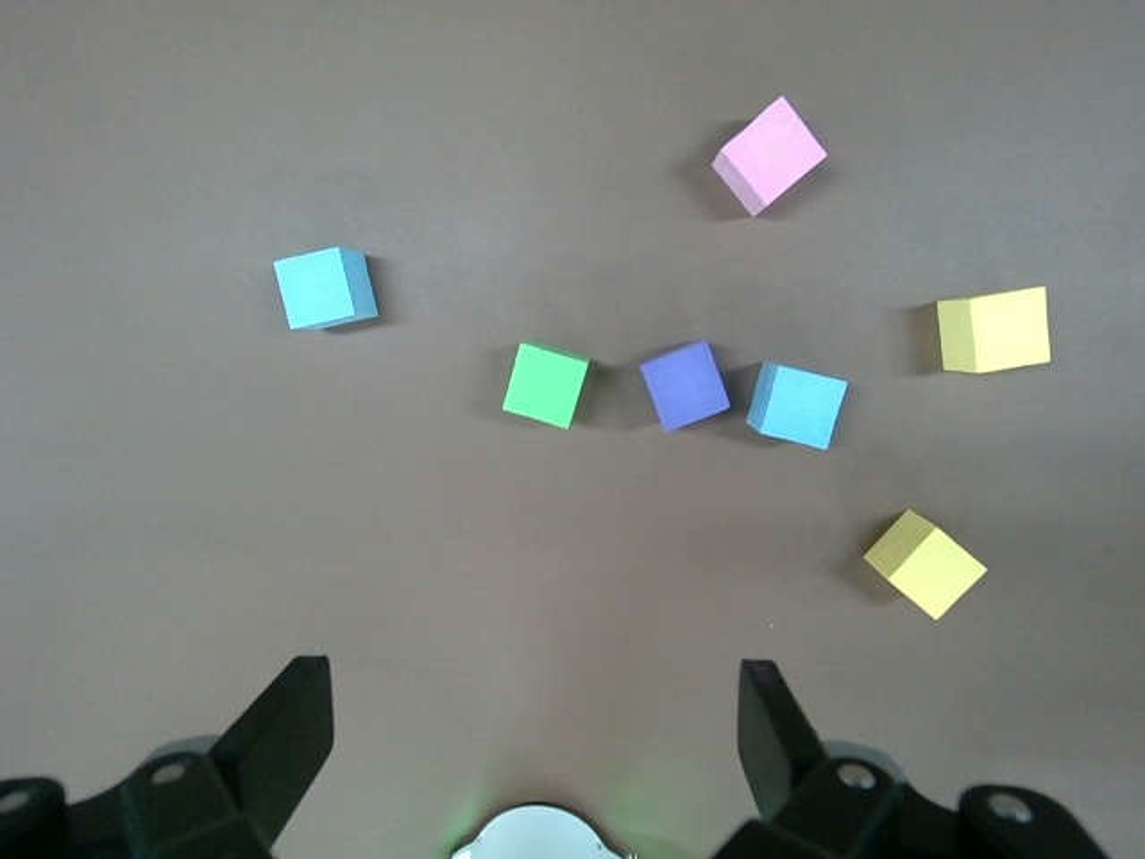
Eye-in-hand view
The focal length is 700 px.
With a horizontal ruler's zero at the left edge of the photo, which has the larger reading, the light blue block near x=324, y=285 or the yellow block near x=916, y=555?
The yellow block.
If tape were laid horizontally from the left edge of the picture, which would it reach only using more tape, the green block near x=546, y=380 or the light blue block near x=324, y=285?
The green block.
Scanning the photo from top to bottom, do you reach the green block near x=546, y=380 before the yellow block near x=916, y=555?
Yes.
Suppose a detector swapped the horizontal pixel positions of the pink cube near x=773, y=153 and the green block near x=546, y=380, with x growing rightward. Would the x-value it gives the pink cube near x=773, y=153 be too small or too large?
Too small.
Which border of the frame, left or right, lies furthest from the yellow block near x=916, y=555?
Left.
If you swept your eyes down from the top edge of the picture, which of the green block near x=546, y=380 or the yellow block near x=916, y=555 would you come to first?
The green block.
